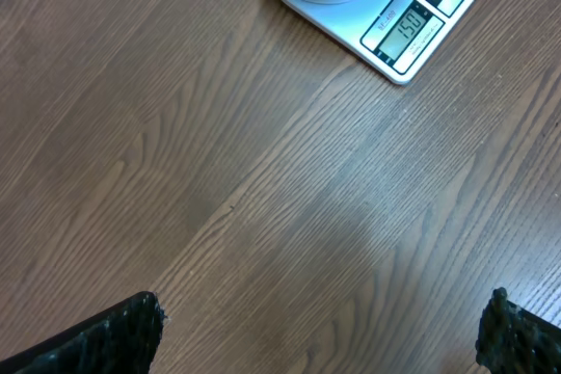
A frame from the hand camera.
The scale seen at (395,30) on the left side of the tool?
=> nope
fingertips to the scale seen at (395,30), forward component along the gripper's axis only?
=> 11.5 in
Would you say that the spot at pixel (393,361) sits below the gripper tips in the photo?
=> yep
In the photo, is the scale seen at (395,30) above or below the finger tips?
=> above
